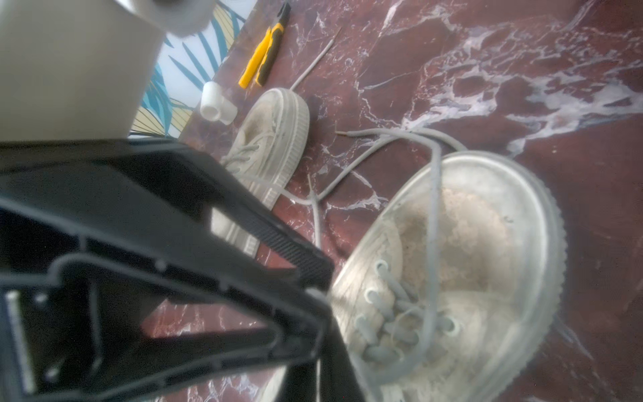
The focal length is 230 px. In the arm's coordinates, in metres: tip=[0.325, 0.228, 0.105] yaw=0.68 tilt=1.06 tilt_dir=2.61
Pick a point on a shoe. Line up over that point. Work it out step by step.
Shoe: at (264, 155)
Where the gripper would land: (350, 327)
Gap right in the picture ≈ -0.099 m
Gap up in the picture ≈ 0.157 m
Picture right, in the arm's axes = (cos(yaw), sin(yaw)) = (cos(0.68), sin(0.68)) = (0.778, 0.629)
Picture up, in the arm's axes = (-sin(yaw), cos(yaw)) = (-0.629, 0.778)
Move = gap right × picture right + gap up × picture up = -0.099 × (0.778, 0.629) + 0.157 × (-0.629, 0.778) = (-0.176, 0.060) m
Goal = tip + move = (0.325, 0.228) + (-0.176, 0.060) = (0.149, 0.288) m
Length of the move = √((-0.176)² + 0.060²) = 0.186 m
Lined up before moving (within 0.02 m)? 0.186 ≥ 0.02, so no
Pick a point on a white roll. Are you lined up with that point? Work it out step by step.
White roll: at (217, 108)
Where the gripper would land: (350, 327)
Gap right in the picture ≈ -0.239 m
Gap up in the picture ≈ 0.315 m
Picture right, in the arm's axes = (cos(yaw), sin(yaw)) = (cos(0.68), sin(0.68)) = (0.778, 0.629)
Picture up, in the arm's axes = (-sin(yaw), cos(yaw)) = (-0.629, 0.778)
Move = gap right × picture right + gap up × picture up = -0.239 × (0.778, 0.629) + 0.315 × (-0.629, 0.778) = (-0.384, 0.095) m
Goal = tip + move = (0.325, 0.228) + (-0.384, 0.095) = (-0.059, 0.323) m
Length of the move = √((-0.384)² + 0.095²) = 0.396 m
Lined up (within 0.02 m)? 0.396 ≥ 0.02, so no
